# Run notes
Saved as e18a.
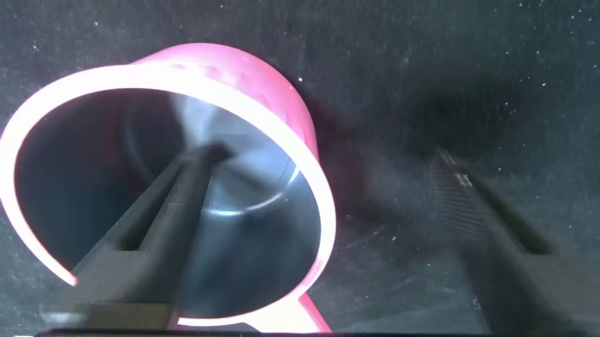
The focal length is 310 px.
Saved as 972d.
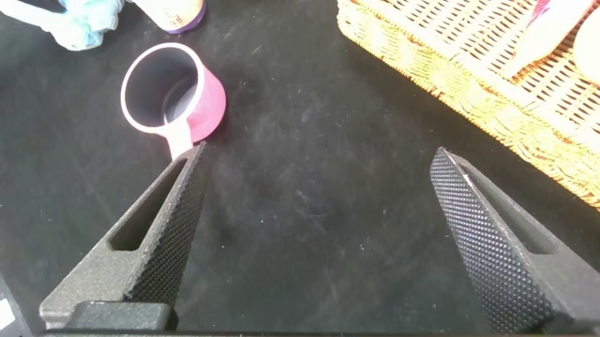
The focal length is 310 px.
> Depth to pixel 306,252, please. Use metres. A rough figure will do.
~0.27m
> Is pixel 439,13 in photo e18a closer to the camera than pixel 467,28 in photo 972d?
yep
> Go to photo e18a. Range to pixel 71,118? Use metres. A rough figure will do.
~0.09m
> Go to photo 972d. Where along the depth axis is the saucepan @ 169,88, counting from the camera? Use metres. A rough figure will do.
~0.34m
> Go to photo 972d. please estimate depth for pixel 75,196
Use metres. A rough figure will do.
~0.35m
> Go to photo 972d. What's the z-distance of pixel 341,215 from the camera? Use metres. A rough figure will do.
~0.27m
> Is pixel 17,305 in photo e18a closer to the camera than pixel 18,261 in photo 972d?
yep
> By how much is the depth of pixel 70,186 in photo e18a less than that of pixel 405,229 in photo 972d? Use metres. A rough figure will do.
0.15m
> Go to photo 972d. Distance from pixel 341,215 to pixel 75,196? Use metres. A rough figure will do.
~0.31m
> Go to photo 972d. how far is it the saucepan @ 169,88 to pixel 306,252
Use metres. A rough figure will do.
~0.24m
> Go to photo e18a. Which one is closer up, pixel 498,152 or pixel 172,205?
pixel 172,205
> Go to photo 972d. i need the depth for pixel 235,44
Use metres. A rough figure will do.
~0.33m
